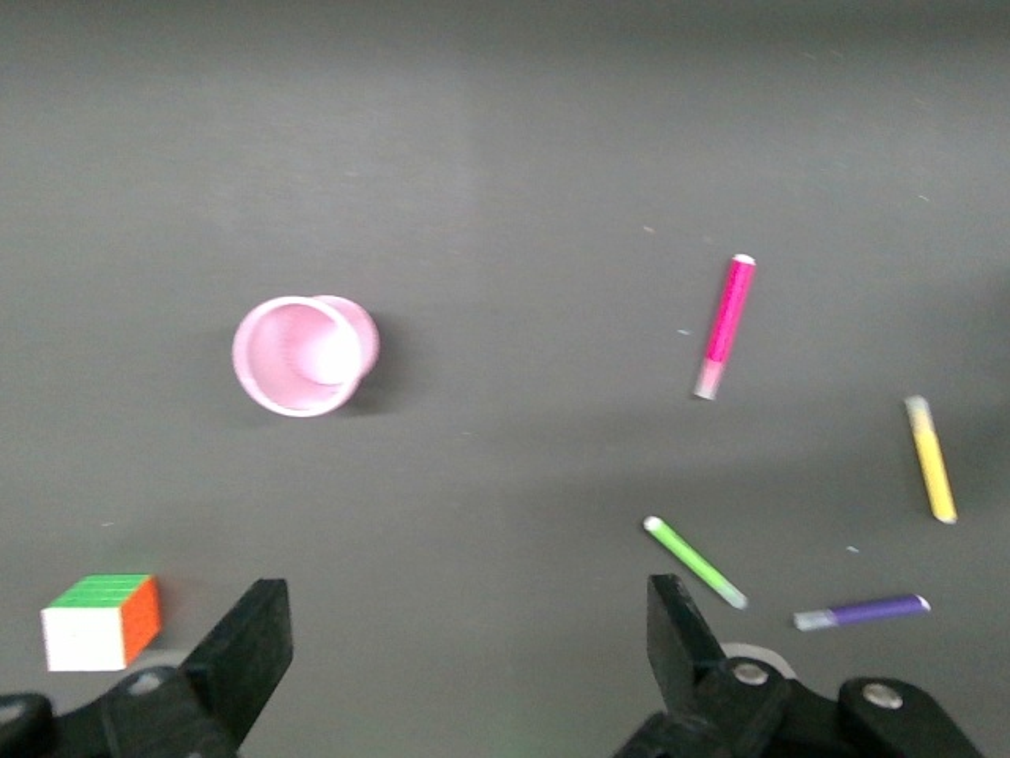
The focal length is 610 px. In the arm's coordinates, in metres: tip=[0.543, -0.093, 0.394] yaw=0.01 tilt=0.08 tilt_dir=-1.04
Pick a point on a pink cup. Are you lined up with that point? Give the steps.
Pink cup: pixel (303, 354)
Where the gripper would land: (481, 386)
Offset right in the image ≈ -0.156 m
Offset up in the image ≈ 0.035 m
Image right, in the arm's axes = (cos(yaw), sin(yaw)) = (cos(0.01), sin(0.01)) = (1.000, 0.010)
Image up, in the arm's axes = (-sin(yaw), cos(yaw)) = (-0.010, 1.000)
Move = offset right × image right + offset up × image up = -0.156 × (1.000, 0.010) + 0.035 × (-0.010, 1.000) = (-0.156, 0.033) m
Target = tip + move = (0.543, -0.093) + (-0.156, 0.033) = (0.387, -0.060) m
Distance to move = √((-0.156)² + 0.033²) = 0.159 m
Lined up (within 0.02 m)? 0.159 ≥ 0.02, so no
